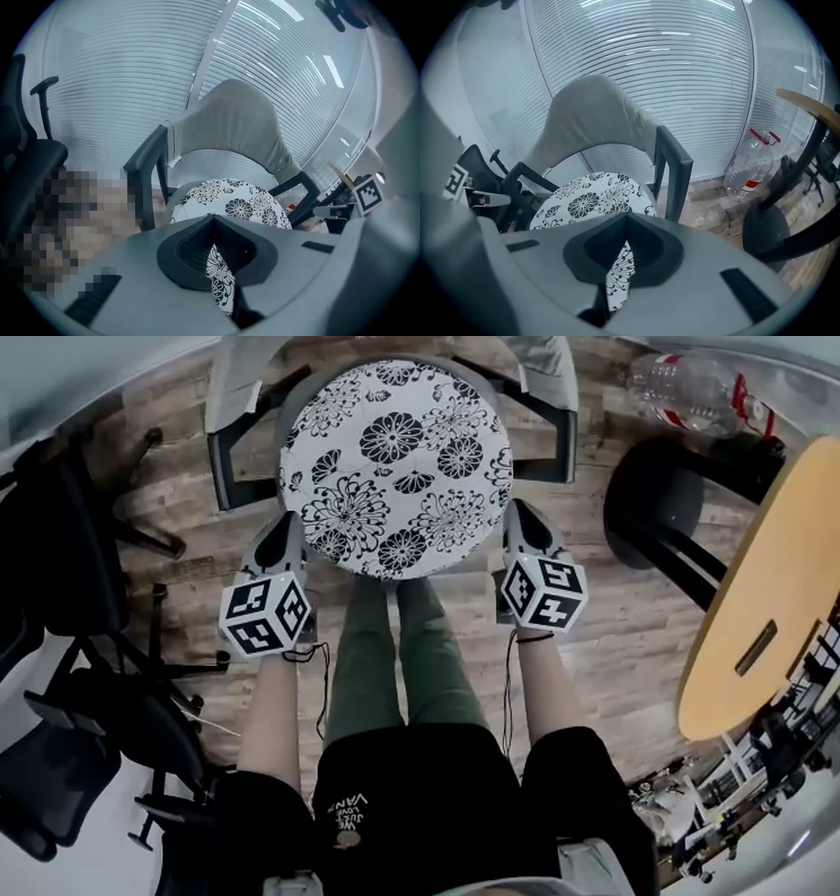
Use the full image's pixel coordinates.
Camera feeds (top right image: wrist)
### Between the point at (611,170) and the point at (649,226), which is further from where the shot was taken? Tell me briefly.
The point at (611,170), I'd say.

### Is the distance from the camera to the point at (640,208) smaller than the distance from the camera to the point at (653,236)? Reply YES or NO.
NO

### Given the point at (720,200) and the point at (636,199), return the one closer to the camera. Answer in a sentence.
The closer one is the point at (636,199).

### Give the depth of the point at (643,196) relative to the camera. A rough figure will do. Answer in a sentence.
That's 9 inches.

